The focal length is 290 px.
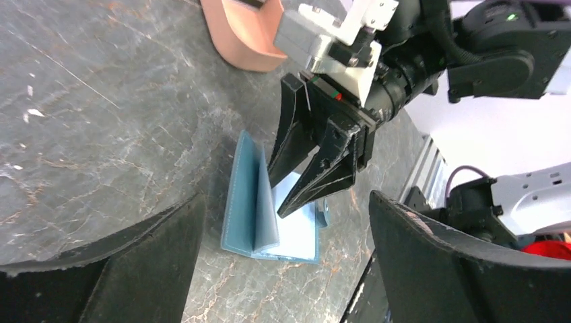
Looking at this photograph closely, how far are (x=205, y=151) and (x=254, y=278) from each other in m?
0.132

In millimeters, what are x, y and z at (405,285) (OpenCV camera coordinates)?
(39, 42, 99)

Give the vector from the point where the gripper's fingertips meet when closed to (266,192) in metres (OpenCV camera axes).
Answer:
(-0.019, 0.008, 0.114)

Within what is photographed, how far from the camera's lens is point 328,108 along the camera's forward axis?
0.231 metres

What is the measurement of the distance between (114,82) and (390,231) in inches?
10.07

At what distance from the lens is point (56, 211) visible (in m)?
0.198

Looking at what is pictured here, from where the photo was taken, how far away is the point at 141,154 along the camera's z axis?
24.7 centimetres

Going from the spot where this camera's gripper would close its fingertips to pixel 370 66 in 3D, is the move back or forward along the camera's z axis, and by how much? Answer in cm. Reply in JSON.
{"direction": "forward", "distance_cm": 4.3}

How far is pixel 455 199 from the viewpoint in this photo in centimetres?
41.0

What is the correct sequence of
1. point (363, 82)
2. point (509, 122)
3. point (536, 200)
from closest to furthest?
point (363, 82) < point (536, 200) < point (509, 122)

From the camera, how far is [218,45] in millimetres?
329

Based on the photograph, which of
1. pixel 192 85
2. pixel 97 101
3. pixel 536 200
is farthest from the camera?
pixel 536 200

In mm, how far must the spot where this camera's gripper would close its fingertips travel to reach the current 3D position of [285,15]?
113

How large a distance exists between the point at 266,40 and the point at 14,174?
0.311 meters

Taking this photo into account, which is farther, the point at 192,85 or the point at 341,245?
the point at 341,245

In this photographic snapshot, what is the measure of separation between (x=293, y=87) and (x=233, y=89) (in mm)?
130

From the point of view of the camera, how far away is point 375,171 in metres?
0.483

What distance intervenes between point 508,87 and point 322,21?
6.38 inches

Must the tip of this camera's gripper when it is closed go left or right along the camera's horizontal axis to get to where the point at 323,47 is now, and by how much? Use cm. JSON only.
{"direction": "right", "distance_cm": 2.1}

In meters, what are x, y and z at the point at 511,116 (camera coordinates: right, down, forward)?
(0.447, -0.094, 0.582)

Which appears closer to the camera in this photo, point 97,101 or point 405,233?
point 405,233

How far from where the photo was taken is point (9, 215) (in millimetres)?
182

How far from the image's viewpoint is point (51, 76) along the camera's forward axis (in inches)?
8.72

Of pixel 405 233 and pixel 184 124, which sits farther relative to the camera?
pixel 184 124

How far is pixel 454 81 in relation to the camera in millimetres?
235

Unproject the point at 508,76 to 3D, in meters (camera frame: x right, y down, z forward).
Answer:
(0.165, -0.065, 0.217)

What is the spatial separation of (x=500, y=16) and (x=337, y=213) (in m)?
0.265
